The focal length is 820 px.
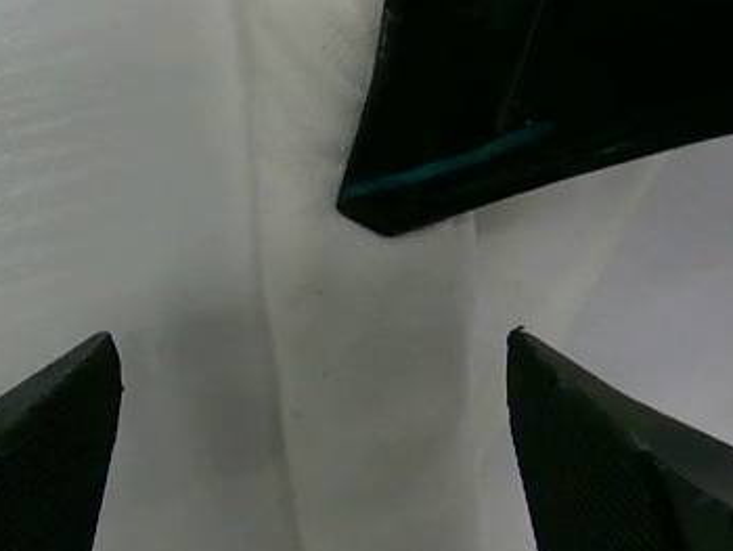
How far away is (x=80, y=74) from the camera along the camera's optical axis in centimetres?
15.1

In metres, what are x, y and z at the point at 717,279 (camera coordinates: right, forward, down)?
(0.093, 0.224, 0.001)

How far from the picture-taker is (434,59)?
0.437 ft

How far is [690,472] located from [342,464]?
0.108 m

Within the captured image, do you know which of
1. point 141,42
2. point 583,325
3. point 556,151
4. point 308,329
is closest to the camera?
point 556,151

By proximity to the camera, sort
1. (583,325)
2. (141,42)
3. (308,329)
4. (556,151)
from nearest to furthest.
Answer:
(556,151)
(141,42)
(308,329)
(583,325)

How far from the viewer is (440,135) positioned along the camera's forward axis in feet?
0.463

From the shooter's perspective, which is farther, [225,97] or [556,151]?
[225,97]

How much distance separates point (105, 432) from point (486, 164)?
7.8cm

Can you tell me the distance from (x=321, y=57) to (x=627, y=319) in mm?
106

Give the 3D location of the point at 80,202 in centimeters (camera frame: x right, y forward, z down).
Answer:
(-5.6, 15.6, -1.4)

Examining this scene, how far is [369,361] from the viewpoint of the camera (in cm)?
18.3

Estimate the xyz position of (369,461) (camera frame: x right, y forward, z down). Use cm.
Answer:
(0.0, 18.8, 4.2)

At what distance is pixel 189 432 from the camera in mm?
173

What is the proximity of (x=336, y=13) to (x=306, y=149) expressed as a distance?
2.8 centimetres

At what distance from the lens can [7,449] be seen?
0.094 m

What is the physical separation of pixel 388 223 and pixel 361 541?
0.078 meters

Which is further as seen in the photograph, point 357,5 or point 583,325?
point 583,325

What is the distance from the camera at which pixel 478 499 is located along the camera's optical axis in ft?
0.663

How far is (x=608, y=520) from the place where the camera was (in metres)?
0.100

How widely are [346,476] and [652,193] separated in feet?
0.340

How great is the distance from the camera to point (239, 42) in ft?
0.532

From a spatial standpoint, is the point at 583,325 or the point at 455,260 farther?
the point at 583,325
